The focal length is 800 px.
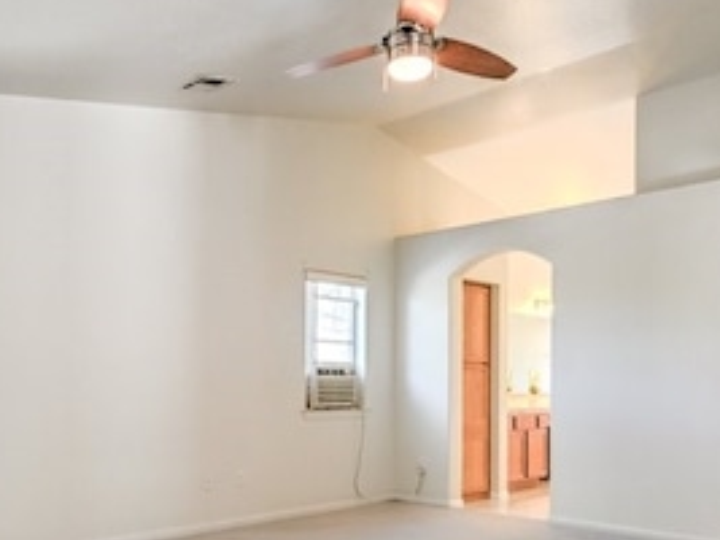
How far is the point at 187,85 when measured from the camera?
5202mm

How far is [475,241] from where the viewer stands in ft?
23.1

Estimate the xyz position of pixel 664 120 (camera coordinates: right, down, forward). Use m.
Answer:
(2.26, -1.07, 6.37)

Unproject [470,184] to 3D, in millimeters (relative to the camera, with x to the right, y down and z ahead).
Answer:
(1090, -807, 8352)

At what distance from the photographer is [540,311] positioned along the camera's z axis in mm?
9111

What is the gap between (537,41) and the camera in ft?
16.9

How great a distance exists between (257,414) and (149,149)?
2122 mm

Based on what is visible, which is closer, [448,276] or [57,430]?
[57,430]

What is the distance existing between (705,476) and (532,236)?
228 centimetres

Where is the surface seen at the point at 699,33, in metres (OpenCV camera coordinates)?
(2.09, -1.42, 5.39)

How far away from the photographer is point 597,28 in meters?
5.04

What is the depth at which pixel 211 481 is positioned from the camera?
574 centimetres

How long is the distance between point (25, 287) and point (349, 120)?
317cm

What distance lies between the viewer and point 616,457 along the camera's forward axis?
19.3 ft

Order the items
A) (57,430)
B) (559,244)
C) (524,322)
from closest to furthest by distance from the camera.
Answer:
(57,430) → (559,244) → (524,322)

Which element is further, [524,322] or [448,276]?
[524,322]

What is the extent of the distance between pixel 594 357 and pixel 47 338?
3.94 m

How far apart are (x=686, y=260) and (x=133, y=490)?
4.15m

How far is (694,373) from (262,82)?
3.52m

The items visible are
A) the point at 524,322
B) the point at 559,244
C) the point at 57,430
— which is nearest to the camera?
the point at 57,430

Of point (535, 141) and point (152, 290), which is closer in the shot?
point (152, 290)

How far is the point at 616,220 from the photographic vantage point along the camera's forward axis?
6181mm

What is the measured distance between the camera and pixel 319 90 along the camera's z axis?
589 centimetres
